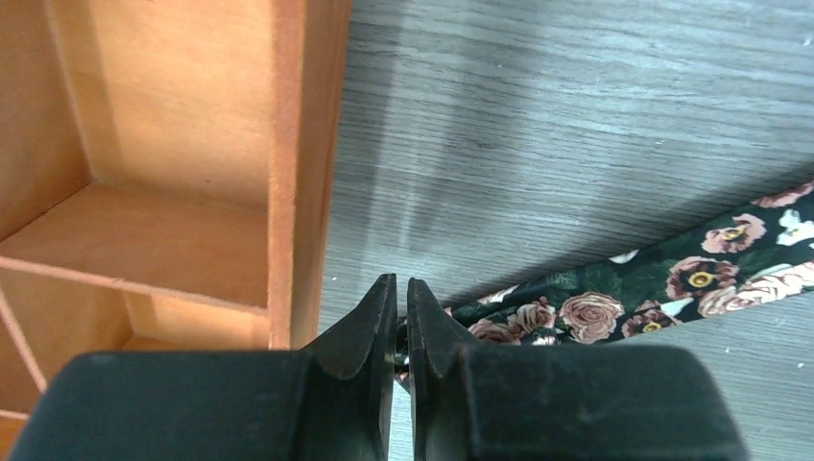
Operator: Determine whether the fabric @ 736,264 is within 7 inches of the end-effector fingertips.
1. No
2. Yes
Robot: 2
